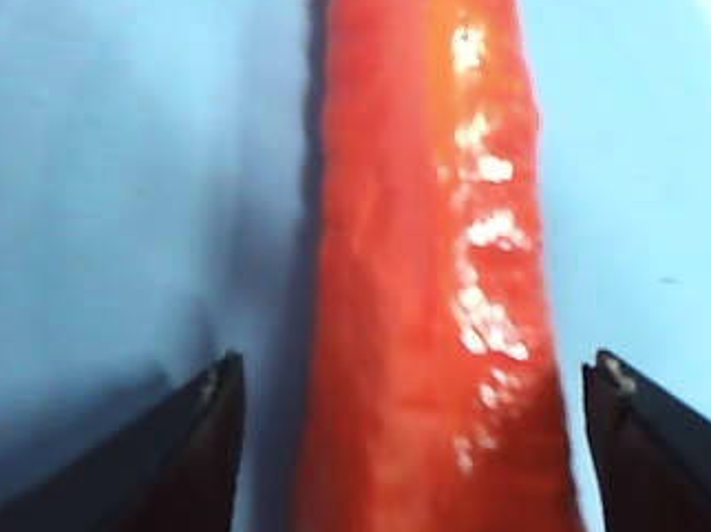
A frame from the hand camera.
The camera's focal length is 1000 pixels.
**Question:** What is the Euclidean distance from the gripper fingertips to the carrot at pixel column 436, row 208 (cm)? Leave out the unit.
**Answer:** 2.5

